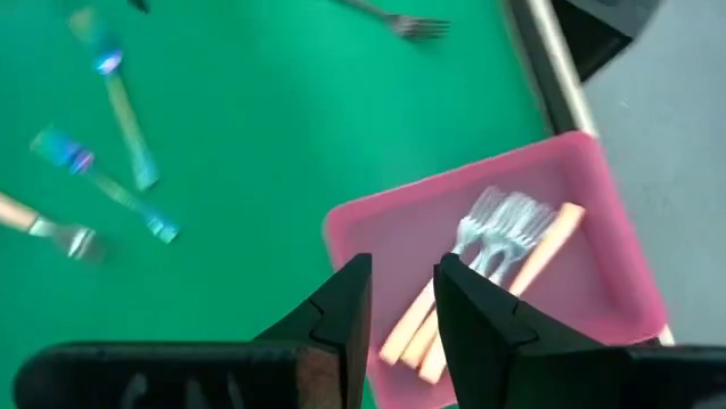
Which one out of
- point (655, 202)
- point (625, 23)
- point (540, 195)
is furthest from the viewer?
point (655, 202)

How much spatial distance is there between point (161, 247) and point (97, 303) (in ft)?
0.282

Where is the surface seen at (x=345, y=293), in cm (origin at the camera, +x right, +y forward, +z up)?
(-0.4, 7.9, -1.9)

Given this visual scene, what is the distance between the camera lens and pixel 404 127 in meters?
0.403

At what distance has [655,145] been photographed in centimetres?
124.2

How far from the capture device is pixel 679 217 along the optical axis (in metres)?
1.200

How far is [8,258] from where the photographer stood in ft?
1.299

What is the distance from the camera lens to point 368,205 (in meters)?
0.361

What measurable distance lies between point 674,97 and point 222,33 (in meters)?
1.514

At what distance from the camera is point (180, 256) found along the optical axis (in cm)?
39.0

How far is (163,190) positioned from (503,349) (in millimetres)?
417

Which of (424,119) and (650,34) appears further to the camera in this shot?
(650,34)

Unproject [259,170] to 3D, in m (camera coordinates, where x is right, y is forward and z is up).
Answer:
(-0.111, 0.401, 0.037)

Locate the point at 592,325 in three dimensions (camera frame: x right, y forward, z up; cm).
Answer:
(22.6, 35.8, -11.9)

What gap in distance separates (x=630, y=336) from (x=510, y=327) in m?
0.338

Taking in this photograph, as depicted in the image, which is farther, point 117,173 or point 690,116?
point 690,116

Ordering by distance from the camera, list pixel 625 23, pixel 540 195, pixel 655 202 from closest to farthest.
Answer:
pixel 540 195, pixel 625 23, pixel 655 202

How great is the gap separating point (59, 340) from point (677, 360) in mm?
503

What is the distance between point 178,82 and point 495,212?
1.227 feet

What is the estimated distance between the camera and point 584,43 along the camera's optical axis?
2.542ft

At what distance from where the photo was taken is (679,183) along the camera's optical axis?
1.218 metres

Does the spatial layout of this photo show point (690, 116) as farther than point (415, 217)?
Yes

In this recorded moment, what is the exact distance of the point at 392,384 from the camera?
34.6 cm
